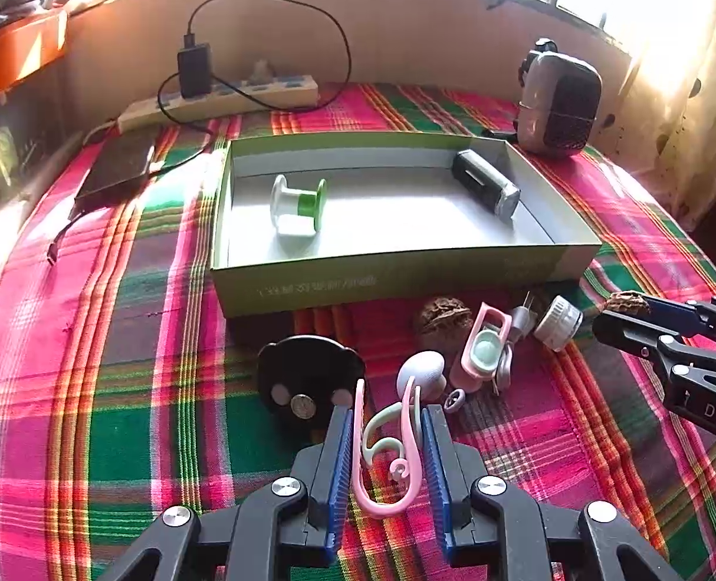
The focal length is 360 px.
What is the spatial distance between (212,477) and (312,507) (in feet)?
0.28

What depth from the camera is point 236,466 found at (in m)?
0.13

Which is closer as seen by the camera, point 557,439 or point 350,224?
point 557,439

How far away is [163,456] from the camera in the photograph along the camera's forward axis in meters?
0.13

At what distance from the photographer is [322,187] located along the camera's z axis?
21.5 centimetres

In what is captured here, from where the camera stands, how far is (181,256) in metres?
0.22

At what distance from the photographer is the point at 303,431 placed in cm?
14.8

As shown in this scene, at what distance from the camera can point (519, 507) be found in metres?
0.06

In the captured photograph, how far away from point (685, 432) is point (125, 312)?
357 mm

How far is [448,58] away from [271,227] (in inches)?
18.98

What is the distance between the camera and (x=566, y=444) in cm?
14.7

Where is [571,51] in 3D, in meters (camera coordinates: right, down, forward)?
(0.394, -0.478, 0.500)

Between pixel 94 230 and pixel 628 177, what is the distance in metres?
0.65

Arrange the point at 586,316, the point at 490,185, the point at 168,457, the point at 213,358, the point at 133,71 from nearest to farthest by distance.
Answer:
the point at 168,457 → the point at 213,358 → the point at 586,316 → the point at 490,185 → the point at 133,71

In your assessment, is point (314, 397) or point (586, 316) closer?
point (314, 397)

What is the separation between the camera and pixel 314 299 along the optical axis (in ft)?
0.61

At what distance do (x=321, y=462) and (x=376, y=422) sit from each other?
43mm

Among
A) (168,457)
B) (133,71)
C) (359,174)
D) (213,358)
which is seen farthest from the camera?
(133,71)

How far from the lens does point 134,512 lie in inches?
4.44

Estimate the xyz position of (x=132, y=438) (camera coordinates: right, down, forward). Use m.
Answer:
(-0.107, 0.065, 0.135)

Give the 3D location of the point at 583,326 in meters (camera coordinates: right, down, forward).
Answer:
(0.145, 0.021, 0.202)

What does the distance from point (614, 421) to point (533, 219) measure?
0.582 feet

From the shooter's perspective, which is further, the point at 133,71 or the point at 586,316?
the point at 133,71
